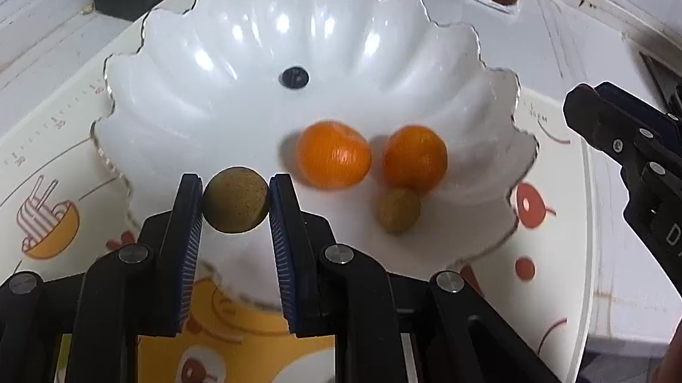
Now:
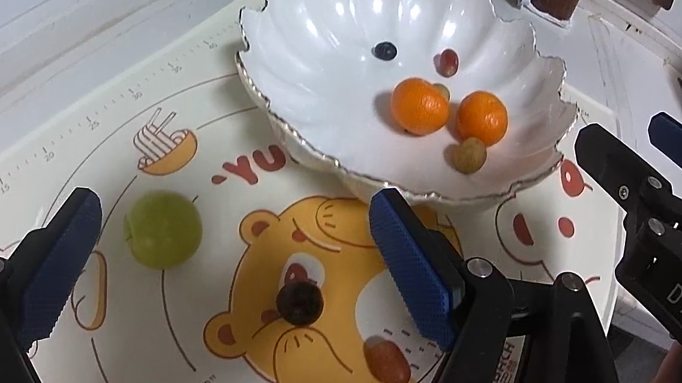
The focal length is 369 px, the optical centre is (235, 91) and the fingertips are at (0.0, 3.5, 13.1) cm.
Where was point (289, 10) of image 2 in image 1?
[173, 44]
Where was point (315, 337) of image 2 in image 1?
out of view
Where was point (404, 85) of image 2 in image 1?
[312, 131]
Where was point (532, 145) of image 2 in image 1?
[477, 189]
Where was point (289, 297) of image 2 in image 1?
out of view
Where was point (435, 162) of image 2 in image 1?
[356, 221]
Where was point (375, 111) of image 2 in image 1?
[280, 159]
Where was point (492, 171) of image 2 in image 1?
[428, 225]
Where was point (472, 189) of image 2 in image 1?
[405, 252]
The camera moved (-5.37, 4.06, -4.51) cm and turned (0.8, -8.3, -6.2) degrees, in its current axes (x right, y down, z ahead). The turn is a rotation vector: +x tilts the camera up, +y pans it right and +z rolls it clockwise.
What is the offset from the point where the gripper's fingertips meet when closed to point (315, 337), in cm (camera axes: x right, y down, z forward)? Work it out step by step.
In image 1: out of view, so can't triangulate
Estimated depth ≈ 17.3 cm
Right of the camera ≈ 4.6 cm
Down from the camera ≈ 14.1 cm
Offset = (right, down, depth) − fingertips = (4.6, 14.1, 17.3) − (0.0, 3.5, 13.1) = (4.6, 10.6, 4.2) cm
If I closed now, would that point be between the fingertips? no
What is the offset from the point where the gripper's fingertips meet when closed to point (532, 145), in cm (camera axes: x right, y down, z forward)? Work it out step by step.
In image 1: (477, 189)
Lens distortion: too large to triangulate
Estimated depth ≈ 21.2 cm
Right of the camera ≈ 22.7 cm
Down from the camera ≈ 4.1 cm
Offset = (right, down, depth) − fingertips = (22.7, 4.1, 21.2) − (0.0, 3.5, 13.1) = (22.7, 0.6, 8.1) cm
If I closed now, would that point be between the fingertips? no
